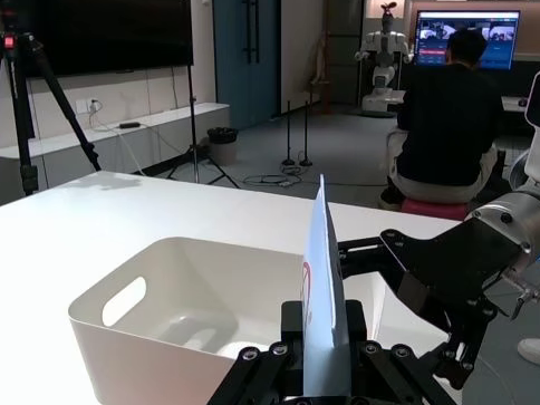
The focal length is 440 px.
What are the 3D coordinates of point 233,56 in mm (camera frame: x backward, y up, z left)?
(-4247, 1403, 342)

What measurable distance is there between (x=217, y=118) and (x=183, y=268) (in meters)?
3.319

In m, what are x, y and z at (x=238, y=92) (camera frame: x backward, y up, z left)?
(-4.419, 1.103, 0.311)

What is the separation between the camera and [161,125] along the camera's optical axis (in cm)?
307.6

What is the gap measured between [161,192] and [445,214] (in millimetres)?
1316

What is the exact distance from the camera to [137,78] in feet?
10.331

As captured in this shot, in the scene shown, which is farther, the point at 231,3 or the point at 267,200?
the point at 231,3

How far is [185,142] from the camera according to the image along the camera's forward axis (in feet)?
10.913

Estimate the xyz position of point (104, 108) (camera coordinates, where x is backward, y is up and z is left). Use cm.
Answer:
(-293.6, 61.1, 107.4)

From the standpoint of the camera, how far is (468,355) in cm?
26.7

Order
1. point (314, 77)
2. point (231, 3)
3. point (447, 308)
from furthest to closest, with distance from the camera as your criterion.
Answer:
point (314, 77)
point (231, 3)
point (447, 308)

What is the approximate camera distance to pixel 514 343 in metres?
1.513

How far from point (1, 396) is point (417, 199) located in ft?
5.668

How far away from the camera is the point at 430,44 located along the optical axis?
2996 millimetres

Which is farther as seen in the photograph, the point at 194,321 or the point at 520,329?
the point at 520,329

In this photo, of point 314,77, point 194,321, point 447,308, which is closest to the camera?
point 447,308

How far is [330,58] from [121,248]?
5408mm

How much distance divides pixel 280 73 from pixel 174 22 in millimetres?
1977

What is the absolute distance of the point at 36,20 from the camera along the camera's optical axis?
2.404 metres

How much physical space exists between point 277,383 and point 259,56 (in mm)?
4780

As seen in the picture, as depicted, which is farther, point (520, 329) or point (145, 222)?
point (520, 329)

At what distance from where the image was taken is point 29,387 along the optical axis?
1.694 feet

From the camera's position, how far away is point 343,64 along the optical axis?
18.652ft
